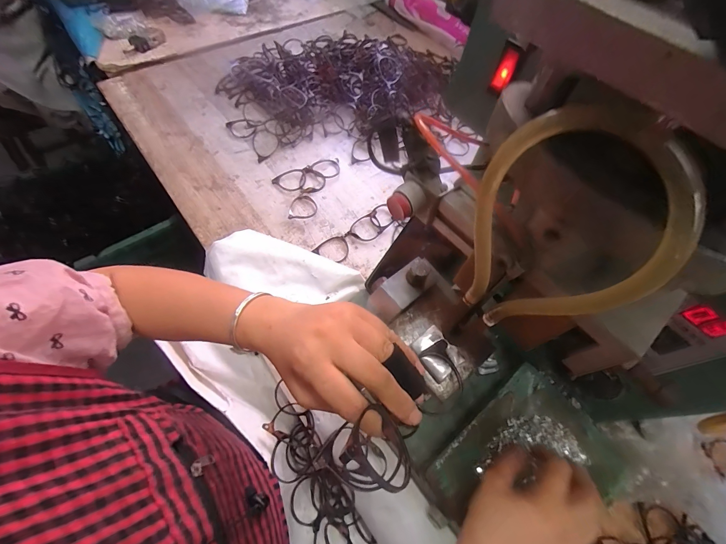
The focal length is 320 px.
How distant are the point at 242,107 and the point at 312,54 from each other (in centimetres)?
22.9

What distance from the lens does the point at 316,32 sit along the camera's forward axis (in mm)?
910

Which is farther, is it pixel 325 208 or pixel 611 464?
pixel 325 208

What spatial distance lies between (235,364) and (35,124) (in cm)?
121.5

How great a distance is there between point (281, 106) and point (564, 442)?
77.3 cm

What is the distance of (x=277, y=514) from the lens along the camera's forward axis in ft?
1.12

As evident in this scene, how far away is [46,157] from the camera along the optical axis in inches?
48.63

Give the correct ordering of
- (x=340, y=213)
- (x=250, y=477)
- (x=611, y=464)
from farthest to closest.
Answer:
(x=340, y=213), (x=611, y=464), (x=250, y=477)

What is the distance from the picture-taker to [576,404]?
0.40 meters

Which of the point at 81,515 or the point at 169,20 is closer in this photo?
the point at 81,515

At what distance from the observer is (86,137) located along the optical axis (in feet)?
3.73

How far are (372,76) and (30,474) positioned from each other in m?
0.79

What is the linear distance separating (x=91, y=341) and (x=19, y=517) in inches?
5.89

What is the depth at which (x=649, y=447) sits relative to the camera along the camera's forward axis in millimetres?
453

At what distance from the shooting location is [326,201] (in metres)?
0.62

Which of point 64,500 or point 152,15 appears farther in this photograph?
point 152,15

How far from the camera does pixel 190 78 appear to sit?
28.83 inches

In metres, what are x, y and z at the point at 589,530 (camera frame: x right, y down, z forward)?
(0.208, 0.238, 0.295)

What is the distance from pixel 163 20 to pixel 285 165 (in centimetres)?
56.9

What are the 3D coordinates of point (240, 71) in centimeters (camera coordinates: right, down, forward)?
(-27.6, -45.1, 72.1)

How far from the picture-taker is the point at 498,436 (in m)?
0.38

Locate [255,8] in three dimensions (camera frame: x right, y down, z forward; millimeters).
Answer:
(-298, -734, 894)

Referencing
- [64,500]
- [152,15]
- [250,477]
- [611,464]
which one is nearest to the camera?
[64,500]
